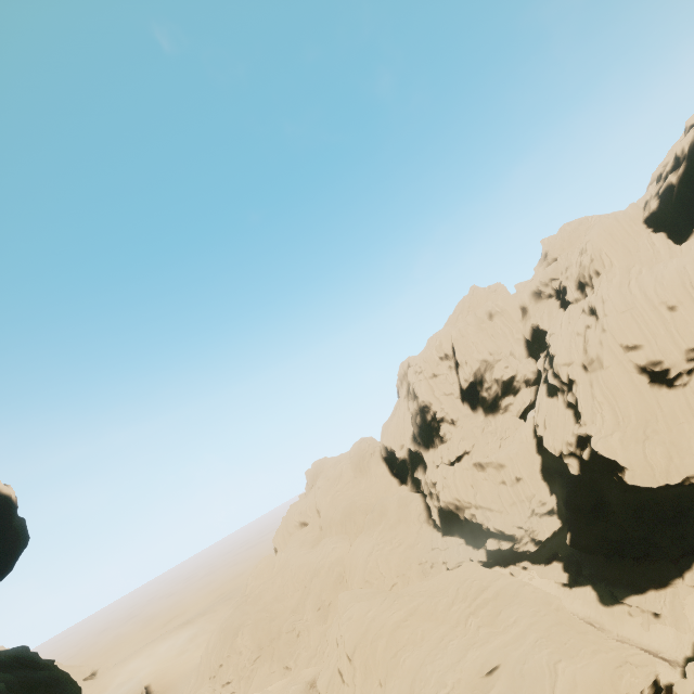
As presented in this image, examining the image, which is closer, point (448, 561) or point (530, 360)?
point (448, 561)

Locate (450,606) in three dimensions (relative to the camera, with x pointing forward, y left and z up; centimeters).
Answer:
(3888, -1160, -2910)

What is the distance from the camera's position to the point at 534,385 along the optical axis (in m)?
68.8

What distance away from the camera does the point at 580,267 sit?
55156mm

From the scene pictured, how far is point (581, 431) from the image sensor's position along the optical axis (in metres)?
43.9

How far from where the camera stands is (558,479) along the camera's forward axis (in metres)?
52.3

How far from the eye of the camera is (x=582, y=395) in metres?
45.9

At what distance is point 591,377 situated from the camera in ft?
150

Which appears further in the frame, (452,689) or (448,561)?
(448,561)

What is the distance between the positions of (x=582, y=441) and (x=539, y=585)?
2446cm

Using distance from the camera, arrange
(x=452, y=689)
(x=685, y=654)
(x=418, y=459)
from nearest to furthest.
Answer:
(x=452, y=689)
(x=685, y=654)
(x=418, y=459)

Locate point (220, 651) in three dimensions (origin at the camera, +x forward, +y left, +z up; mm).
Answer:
(60406, 21992, -52950)

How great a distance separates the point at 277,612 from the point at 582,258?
8186cm

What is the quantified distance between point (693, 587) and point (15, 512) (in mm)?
70511

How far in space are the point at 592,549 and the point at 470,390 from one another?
27.9 m

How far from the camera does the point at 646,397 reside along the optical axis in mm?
41031

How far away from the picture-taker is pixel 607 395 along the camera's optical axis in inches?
1686

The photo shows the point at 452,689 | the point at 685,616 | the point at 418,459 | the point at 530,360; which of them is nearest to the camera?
the point at 452,689

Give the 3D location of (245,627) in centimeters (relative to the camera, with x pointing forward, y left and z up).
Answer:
(6188, 1808, -4998)

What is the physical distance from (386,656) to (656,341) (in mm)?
45488

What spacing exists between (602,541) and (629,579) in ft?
15.9

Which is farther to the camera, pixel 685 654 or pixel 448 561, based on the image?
pixel 448 561

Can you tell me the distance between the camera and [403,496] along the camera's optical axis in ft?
251
